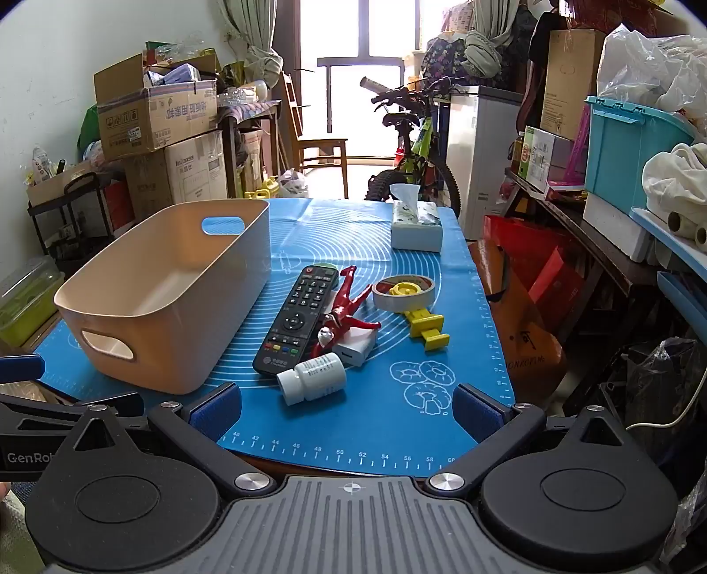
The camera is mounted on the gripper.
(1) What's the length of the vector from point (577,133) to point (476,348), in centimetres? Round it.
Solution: about 82 centimetres
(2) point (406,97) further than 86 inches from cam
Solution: nope
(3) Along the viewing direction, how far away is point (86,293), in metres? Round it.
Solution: about 0.31 metres
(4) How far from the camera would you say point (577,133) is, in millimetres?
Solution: about 688 millimetres
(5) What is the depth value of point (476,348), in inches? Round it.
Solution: about 15 inches
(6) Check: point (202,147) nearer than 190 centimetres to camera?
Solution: yep
